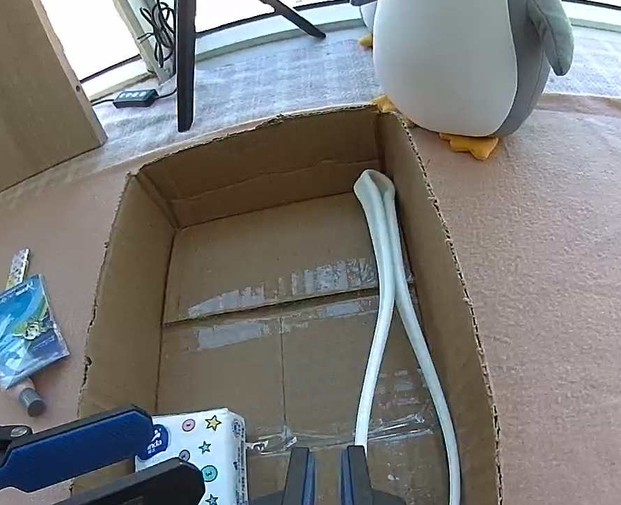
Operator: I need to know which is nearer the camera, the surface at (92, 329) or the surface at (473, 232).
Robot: surface at (92, 329)
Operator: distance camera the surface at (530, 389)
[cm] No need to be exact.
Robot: 19
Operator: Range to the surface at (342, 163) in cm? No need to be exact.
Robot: 27
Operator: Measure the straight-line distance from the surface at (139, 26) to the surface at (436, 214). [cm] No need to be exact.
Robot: 43
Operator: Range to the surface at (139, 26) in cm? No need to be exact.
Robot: 43
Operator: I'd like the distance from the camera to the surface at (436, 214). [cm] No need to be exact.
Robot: 19
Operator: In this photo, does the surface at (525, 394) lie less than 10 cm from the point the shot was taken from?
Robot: No
